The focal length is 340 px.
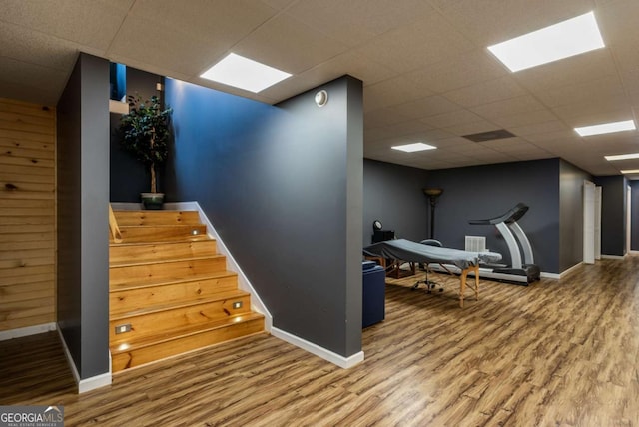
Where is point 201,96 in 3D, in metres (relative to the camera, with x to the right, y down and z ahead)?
(-1.68, -1.66, 4.82)

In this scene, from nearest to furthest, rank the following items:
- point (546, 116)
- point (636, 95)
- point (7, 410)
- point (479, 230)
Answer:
point (7, 410), point (636, 95), point (546, 116), point (479, 230)

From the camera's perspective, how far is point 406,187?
8008mm

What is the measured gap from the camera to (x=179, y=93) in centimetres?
543

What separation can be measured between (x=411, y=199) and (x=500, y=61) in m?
5.79

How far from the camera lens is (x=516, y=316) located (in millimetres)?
4277

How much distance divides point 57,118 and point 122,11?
91.5 inches

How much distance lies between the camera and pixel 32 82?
2908 millimetres

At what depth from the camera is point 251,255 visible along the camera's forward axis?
12.4 feet

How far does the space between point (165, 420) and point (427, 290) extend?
4435mm

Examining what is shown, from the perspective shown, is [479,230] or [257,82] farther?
[479,230]

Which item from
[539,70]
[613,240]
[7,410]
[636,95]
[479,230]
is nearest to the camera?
[7,410]

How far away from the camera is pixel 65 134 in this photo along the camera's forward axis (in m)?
3.04

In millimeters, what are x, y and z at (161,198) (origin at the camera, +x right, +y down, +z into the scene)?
(-2513, -238, 5391)

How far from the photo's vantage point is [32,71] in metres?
2.68

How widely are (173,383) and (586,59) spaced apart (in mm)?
3817

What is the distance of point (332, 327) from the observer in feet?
9.53

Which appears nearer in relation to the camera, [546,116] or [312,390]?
[312,390]

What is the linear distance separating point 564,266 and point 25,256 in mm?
8809

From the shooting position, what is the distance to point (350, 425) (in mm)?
2051

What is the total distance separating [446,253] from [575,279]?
3.57 m

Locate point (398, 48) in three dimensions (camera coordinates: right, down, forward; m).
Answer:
(0.53, -1.11, 2.28)

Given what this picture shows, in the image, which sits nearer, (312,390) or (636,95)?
(312,390)
